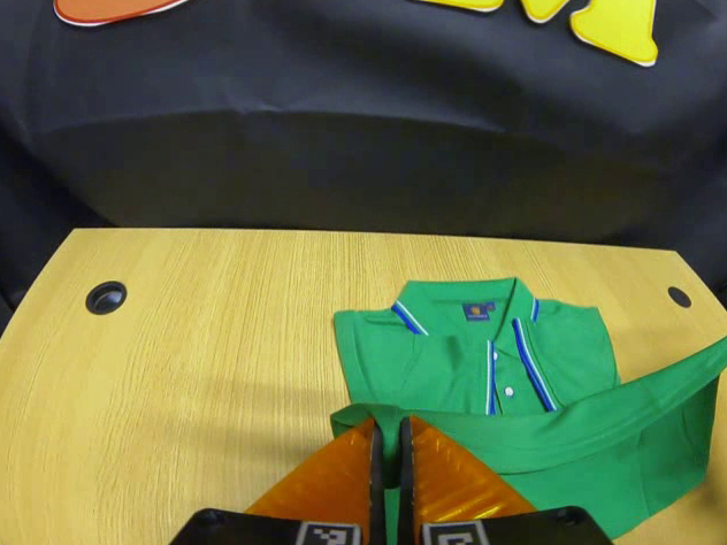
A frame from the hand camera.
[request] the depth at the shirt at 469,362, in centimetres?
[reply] 32.9 cm
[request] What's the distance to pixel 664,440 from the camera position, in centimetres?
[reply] 22.4 cm
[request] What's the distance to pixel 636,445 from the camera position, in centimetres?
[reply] 22.6 cm
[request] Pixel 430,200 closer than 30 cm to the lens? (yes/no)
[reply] no
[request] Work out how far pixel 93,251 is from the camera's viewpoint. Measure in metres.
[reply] 0.396 m
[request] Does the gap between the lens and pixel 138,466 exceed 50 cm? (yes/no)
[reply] no
